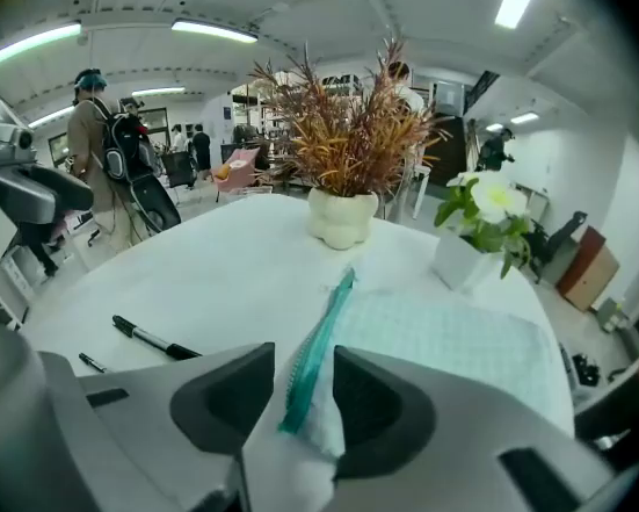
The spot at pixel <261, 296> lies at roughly 182 millimeters from the camera.
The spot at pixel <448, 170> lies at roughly 3531 millimeters from the camera.
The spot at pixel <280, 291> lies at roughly 190 millimeters from the camera.
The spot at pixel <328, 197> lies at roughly 229 millimeters from the camera.
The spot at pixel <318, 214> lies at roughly 257 millimeters from the camera.
